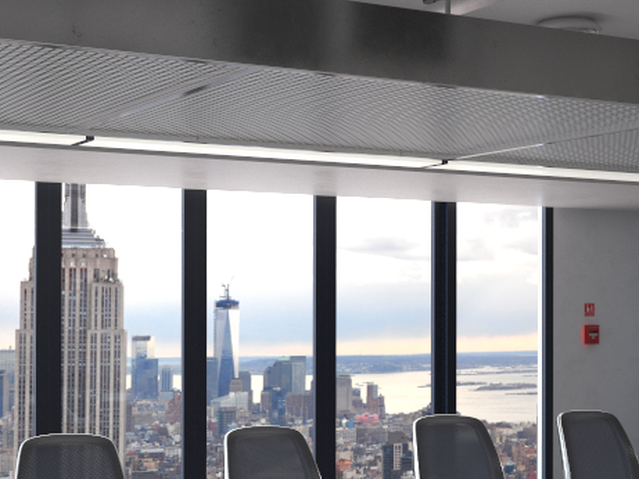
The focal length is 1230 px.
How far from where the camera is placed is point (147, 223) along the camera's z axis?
8.94 metres

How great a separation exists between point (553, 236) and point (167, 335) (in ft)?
12.3

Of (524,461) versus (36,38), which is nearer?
(36,38)

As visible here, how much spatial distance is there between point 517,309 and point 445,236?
0.97 metres

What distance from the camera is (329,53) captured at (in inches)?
124

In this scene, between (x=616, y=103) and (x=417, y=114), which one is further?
(x=417, y=114)

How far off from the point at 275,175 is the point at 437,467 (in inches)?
107

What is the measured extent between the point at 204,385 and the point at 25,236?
1.77m

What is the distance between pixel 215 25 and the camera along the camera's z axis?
9.80 feet

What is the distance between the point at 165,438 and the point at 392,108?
18.3 feet

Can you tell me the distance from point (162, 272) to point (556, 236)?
3.74m

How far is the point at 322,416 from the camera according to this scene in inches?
380

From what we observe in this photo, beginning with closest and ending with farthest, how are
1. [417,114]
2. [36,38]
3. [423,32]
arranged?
1. [36,38]
2. [423,32]
3. [417,114]

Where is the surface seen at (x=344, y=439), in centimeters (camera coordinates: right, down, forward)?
(20, 159, 977)

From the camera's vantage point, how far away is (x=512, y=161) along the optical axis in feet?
17.1

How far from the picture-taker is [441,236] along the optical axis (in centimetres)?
1035

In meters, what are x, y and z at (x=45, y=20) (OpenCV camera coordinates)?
(-0.62, -0.50, 2.76)

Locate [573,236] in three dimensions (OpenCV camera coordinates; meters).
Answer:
(2.20, -0.02, 11.01)

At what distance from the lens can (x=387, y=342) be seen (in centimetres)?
1003

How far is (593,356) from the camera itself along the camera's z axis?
1108 centimetres

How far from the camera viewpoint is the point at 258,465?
5266 mm

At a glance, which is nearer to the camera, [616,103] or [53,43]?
[53,43]

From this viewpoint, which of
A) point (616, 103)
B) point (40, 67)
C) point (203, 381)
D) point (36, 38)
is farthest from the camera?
point (203, 381)
